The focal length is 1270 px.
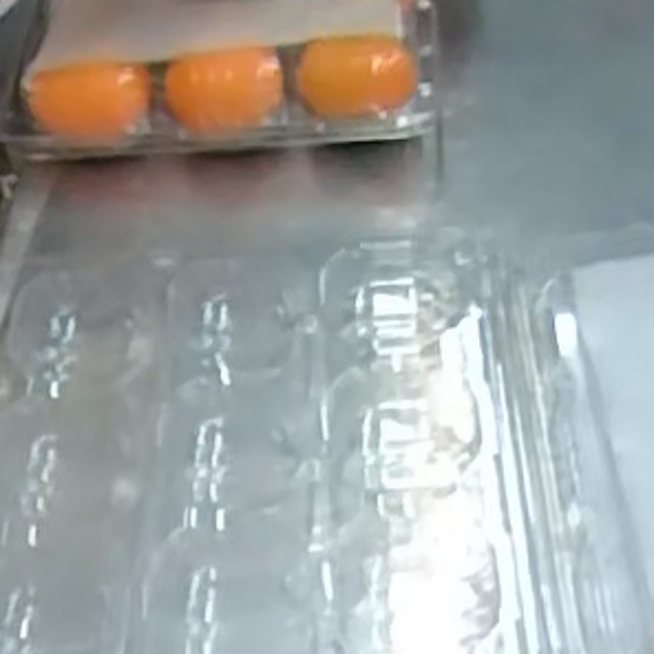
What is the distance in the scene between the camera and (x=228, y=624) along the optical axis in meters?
0.46

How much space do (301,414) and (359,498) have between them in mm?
44

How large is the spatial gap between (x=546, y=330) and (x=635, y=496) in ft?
0.28

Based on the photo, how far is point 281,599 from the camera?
46.5 centimetres

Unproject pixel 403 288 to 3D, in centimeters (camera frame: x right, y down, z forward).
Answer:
(3.3, -1.7, 54.0)

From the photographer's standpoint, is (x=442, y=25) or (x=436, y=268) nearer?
(x=436, y=268)

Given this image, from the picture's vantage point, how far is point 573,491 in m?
0.48

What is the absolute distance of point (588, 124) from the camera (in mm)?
633

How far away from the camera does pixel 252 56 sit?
1.953ft

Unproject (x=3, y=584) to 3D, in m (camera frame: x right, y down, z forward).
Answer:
(-0.113, 0.090, 0.459)

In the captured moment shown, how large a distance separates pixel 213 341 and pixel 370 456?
0.10 meters

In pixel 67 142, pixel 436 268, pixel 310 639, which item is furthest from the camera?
pixel 67 142

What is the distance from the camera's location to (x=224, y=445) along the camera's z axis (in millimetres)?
509

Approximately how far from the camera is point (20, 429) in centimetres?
51.2

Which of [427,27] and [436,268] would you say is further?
[427,27]

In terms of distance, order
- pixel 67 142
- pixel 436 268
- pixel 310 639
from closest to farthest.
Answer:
pixel 310 639 < pixel 436 268 < pixel 67 142

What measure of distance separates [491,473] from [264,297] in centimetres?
13.8

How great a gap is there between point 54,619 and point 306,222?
22.5 centimetres

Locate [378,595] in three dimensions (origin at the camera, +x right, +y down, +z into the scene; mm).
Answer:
(19, 95, 459)

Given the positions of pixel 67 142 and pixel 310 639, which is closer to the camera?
pixel 310 639

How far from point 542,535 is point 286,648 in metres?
0.10

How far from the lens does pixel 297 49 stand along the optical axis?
604 mm

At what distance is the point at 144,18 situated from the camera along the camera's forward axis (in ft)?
2.07
